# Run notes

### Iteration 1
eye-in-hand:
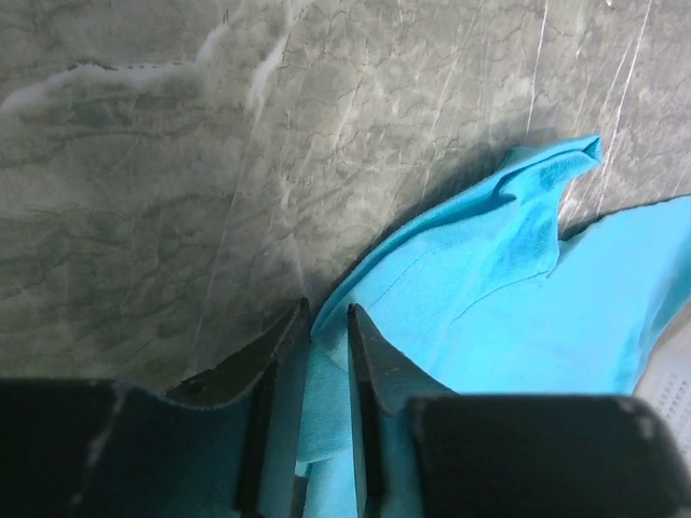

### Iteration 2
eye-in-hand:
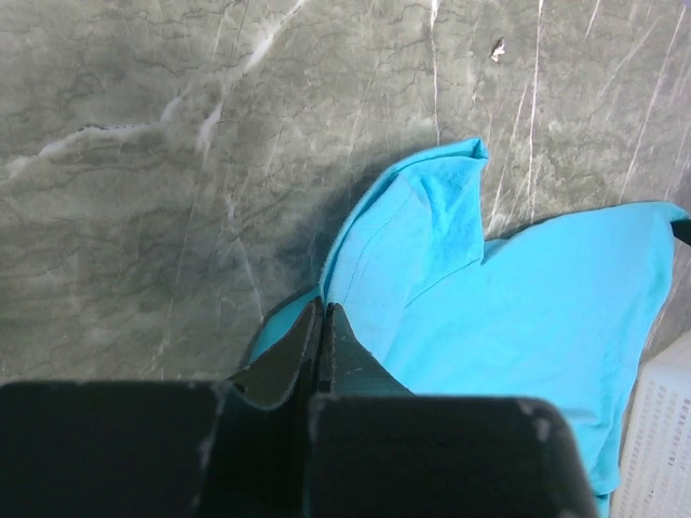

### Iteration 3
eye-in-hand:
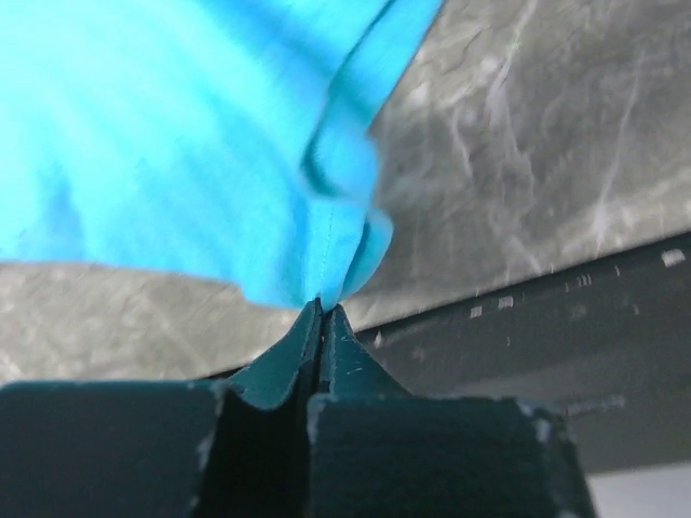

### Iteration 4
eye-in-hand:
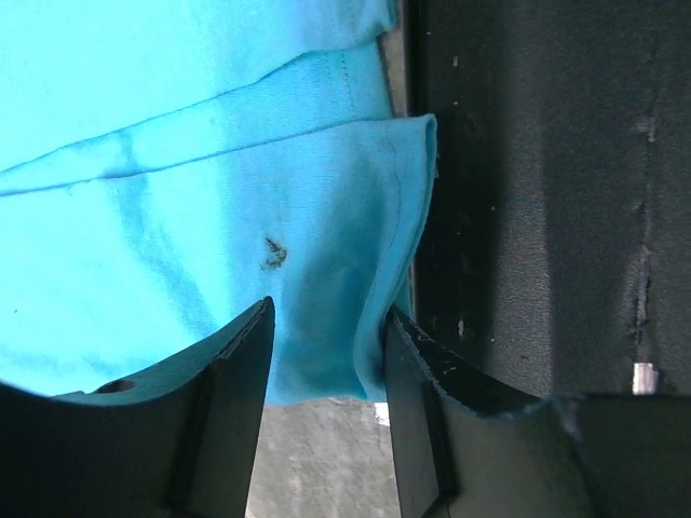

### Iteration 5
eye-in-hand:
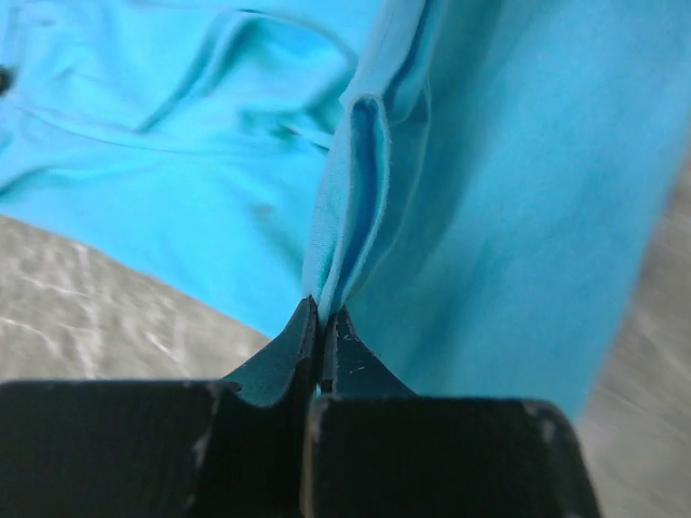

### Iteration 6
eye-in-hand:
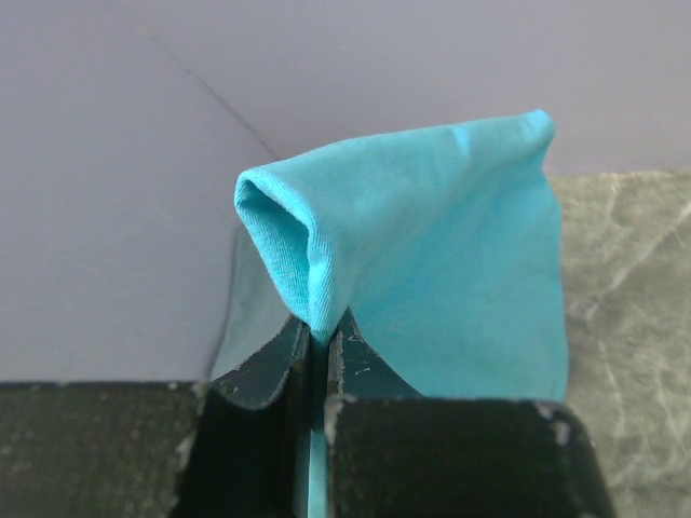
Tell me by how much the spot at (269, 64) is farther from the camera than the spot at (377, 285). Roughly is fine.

Roughly 254 millimeters farther from the camera.

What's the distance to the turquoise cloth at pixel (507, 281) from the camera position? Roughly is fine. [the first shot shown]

I'd say 213 millimeters.

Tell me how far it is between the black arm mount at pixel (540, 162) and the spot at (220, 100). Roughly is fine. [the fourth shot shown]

Estimated: 114 millimeters.

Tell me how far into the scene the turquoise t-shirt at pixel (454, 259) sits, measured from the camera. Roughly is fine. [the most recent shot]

I'd estimate 196 millimeters.

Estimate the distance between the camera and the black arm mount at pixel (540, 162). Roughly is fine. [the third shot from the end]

126 millimeters or so.

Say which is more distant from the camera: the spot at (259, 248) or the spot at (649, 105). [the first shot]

The spot at (649, 105) is further away.

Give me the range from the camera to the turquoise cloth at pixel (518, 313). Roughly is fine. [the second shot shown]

Around 339 millimeters.

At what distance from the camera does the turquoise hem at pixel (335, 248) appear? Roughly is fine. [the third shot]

Its depth is about 142 millimeters.

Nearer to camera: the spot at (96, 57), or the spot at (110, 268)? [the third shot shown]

The spot at (96, 57) is closest.

